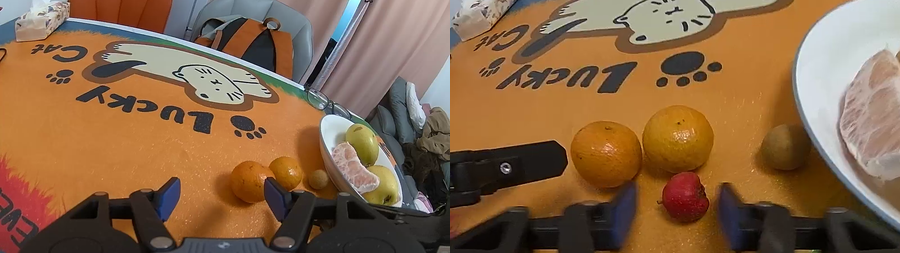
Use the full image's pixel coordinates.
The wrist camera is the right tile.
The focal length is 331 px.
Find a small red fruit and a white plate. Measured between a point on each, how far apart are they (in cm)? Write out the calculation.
Small red fruit: pixel (685, 196), depth ≈ 16.2 cm
White plate: pixel (808, 65), depth ≈ 17.9 cm
Difference across the image ≈ 9.9 cm
Depth difference = 17.9 - 16.2 = 1.7 cm
Straight-line distance = √(difference across the image² + depth difference²) = √(9.9² + 1.7²) = 10.0 cm
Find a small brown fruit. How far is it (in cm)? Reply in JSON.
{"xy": [785, 145], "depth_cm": 16.5}
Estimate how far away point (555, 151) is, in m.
0.15
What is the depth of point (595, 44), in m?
0.34
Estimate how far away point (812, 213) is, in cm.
15.5
